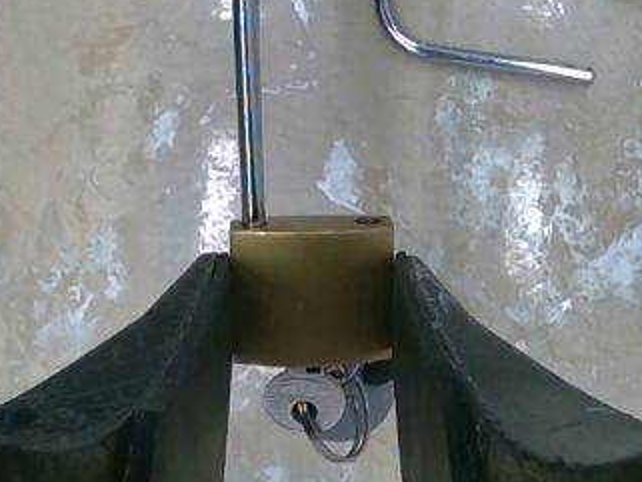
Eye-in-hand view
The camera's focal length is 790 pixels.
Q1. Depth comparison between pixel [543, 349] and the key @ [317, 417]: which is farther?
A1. Pixel [543, 349]

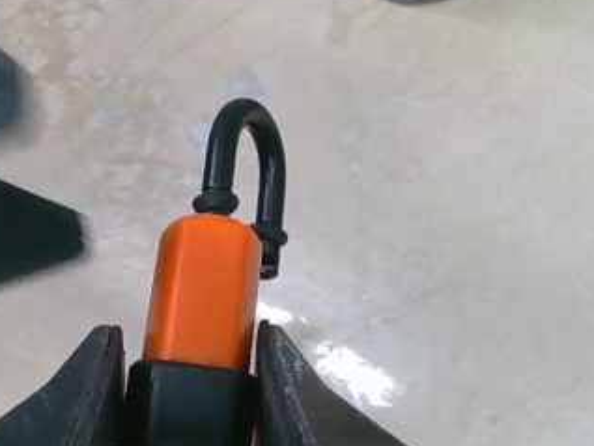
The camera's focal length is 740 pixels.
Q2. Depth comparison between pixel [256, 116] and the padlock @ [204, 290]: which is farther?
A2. Pixel [256, 116]

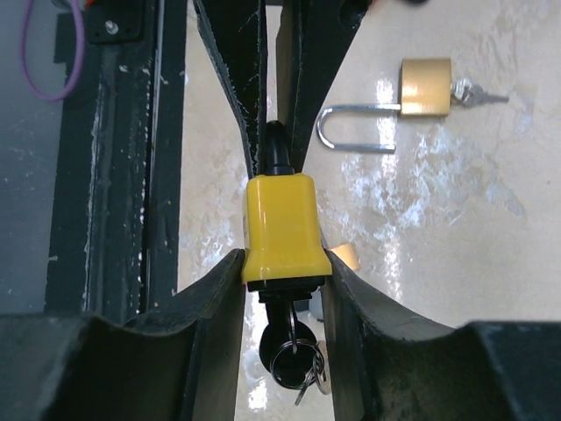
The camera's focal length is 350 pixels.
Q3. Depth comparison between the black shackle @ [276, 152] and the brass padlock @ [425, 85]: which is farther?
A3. The brass padlock

